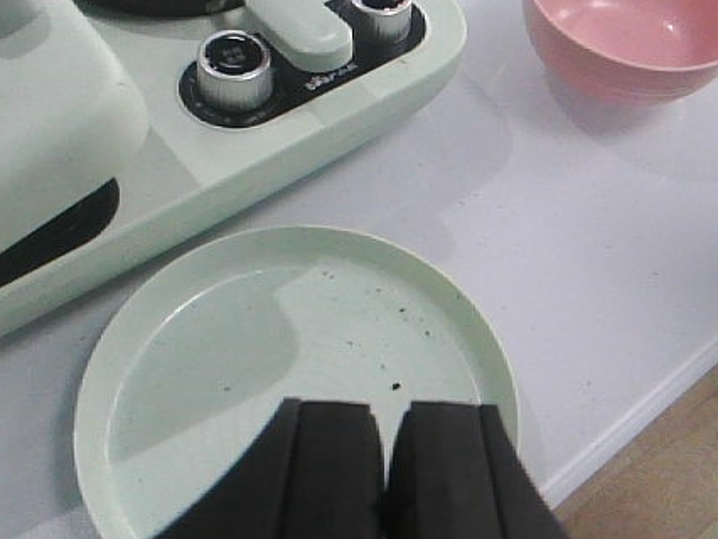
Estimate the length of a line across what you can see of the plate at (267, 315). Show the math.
Real span ~ 18.1 cm
Edge pixels: (74, 426), (473, 308)
Apparent span = sqrt((473 - 74)**2 + (426 - 308)**2) = 416 px
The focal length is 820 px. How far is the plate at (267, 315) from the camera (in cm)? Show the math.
Depth = focal length * real span / apparent span = 820 * 18.1 / 416 = 35.7 cm
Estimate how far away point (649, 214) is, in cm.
45.7
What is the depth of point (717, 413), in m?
1.272
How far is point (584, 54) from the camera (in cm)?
44.6
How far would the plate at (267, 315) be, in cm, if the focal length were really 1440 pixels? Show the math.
Depth = focal length * real span / apparent span = 1440 * 18.1 / 416 = 62.7 cm
